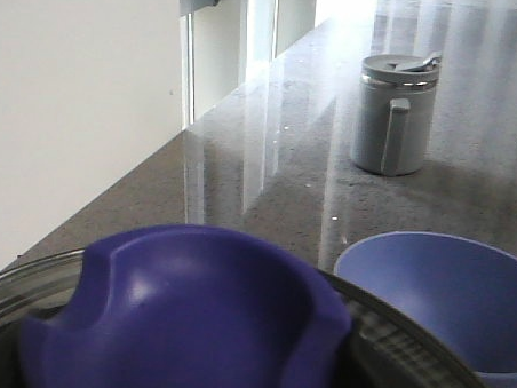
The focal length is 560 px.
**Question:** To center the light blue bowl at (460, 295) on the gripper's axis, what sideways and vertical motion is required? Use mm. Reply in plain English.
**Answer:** Go 206 millimeters to the right and 148 millimeters down.

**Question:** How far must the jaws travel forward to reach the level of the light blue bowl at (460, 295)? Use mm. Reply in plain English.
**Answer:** Roughly 266 millimeters.

